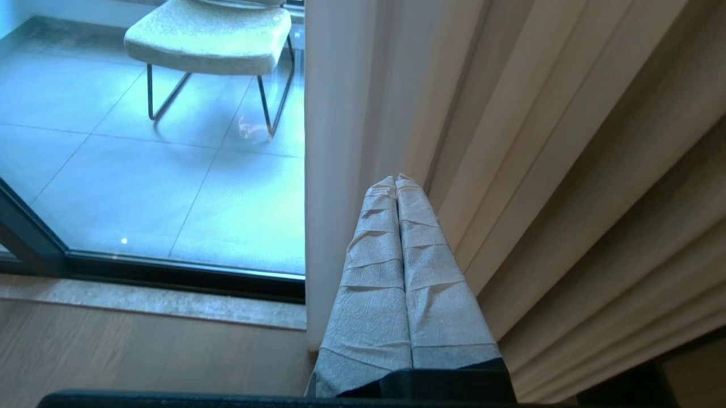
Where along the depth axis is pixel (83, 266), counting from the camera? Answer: 115.1cm
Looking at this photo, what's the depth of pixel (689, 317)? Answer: 47.9cm
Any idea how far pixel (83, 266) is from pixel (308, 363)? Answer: 76.7cm
